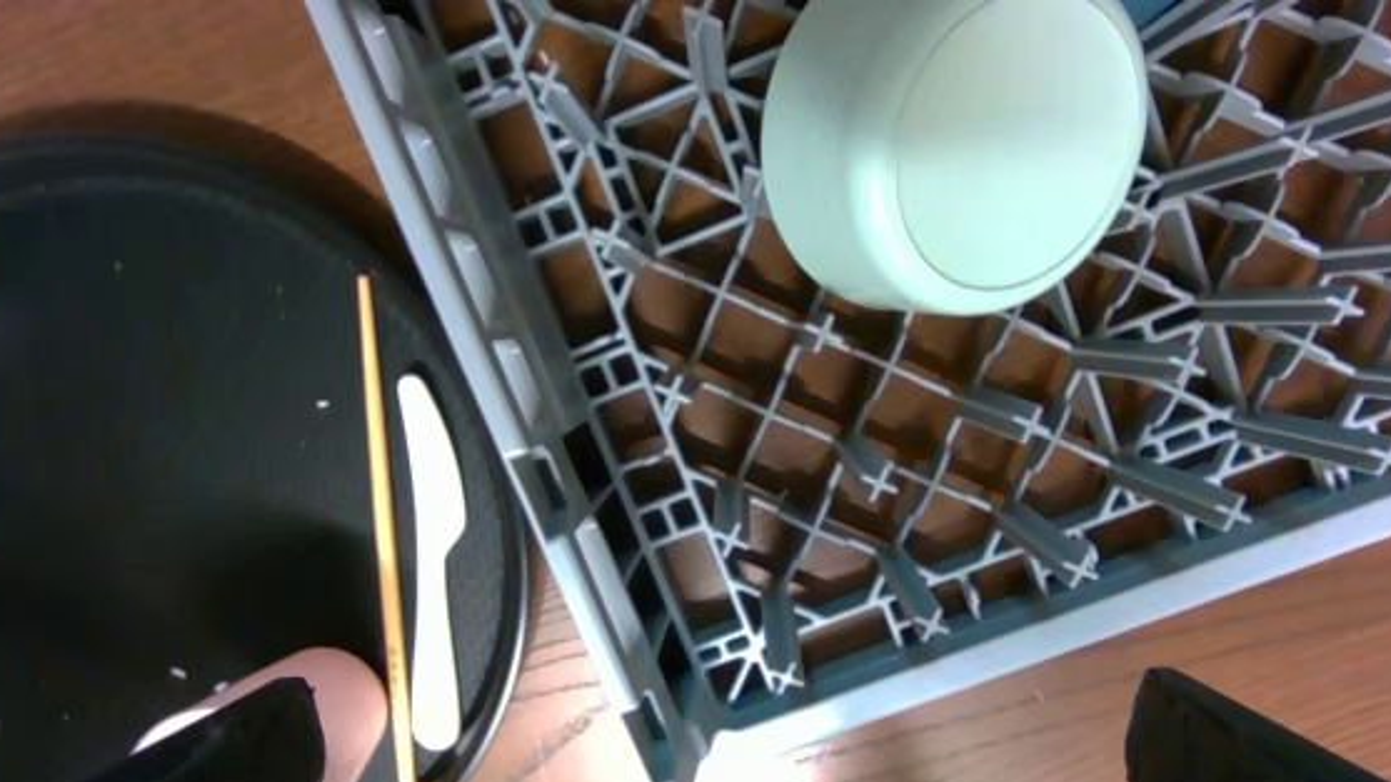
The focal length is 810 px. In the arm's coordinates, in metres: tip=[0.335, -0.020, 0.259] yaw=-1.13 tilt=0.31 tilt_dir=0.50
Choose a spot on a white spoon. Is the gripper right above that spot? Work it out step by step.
White spoon: at (433, 458)
Going straight down, the gripper lands at: (732, 454)
Error right in the picture ≈ -0.132 m
Error up in the picture ≈ -0.002 m
Picture right, in the arm's axes = (cos(yaw), sin(yaw)) = (cos(-1.13), sin(-1.13)) = (0.427, -0.904)
Picture up, in the arm's axes = (-sin(yaw), cos(yaw)) = (0.904, 0.427)
Move = error right × picture right + error up × picture up = -0.132 × (0.427, -0.904) + (-0.002) × (0.904, 0.427) = (-0.058, 0.118) m
New position = tip + move = (0.335, -0.020) + (-0.058, 0.118) = (0.277, 0.098) m
Length of the move = √((-0.058)² + 0.118²) = 0.131 m
Lined up (within 0.02 m)? 0.131 ≥ 0.02, so no
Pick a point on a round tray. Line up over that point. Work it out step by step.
Round tray: at (151, 445)
Going straight down, the gripper lands at: (732, 454)
Error right in the picture ≈ -0.265 m
Error up in the picture ≈ 0.002 m
Picture right, in the arm's axes = (cos(yaw), sin(yaw)) = (cos(-1.13), sin(-1.13)) = (0.427, -0.904)
Picture up, in the arm's axes = (-sin(yaw), cos(yaw)) = (0.904, 0.427)
Move = error right × picture right + error up × picture up = -0.265 × (0.427, -0.904) + 0.002 × (0.904, 0.427) = (-0.111, 0.240) m
New position = tip + move = (0.335, -0.020) + (-0.111, 0.240) = (0.224, 0.220) m
Length of the move = √((-0.111)² + 0.240²) = 0.264 m
Already lined up (within 0.02 m)? 0.264 ≥ 0.02, so no
